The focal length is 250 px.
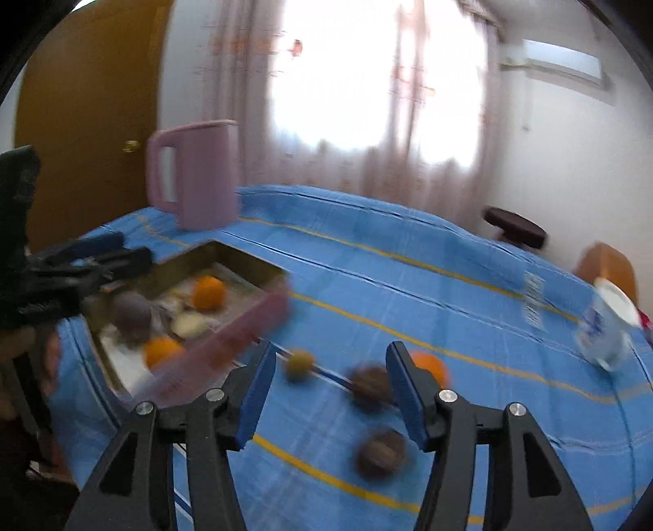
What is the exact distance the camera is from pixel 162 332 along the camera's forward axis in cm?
21.4

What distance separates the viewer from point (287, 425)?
160 millimetres

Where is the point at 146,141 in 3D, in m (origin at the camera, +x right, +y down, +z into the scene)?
(-0.793, -0.607, 0.741)

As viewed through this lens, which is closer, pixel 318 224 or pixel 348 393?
pixel 348 393

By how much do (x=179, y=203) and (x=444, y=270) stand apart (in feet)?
1.616

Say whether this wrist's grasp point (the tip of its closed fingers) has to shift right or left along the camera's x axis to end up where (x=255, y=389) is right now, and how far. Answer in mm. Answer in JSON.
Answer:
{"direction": "left", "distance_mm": 28}

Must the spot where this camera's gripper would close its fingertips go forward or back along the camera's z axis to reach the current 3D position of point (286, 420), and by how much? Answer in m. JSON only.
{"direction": "forward", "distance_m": 0.034}

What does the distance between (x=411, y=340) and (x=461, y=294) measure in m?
0.128

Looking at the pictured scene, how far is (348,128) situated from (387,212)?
3.215ft

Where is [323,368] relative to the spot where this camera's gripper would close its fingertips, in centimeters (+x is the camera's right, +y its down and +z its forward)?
(-0.6, 3.9, 7.8)

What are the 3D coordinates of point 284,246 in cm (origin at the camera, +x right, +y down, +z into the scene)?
(-7.1, -5.5, 39.4)

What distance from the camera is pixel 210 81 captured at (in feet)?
2.174

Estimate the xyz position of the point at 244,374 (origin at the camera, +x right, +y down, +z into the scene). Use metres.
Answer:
(-0.032, 0.035, 0.086)

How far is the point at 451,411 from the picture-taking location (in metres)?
0.063

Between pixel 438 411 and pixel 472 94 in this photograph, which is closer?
pixel 438 411

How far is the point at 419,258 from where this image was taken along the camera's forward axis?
0.370m

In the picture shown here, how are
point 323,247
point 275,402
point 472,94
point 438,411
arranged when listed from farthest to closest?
point 472,94
point 323,247
point 275,402
point 438,411

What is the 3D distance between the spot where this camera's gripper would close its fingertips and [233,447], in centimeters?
7.7

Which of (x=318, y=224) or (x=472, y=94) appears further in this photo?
(x=472, y=94)

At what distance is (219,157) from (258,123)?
2.206 ft

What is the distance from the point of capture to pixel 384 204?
43.3 cm

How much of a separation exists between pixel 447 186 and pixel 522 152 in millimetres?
954

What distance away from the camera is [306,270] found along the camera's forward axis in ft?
1.120

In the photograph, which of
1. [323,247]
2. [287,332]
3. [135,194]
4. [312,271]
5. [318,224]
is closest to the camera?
[287,332]

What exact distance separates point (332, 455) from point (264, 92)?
1168 mm

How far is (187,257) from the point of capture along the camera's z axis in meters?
0.284

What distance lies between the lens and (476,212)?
204.0cm
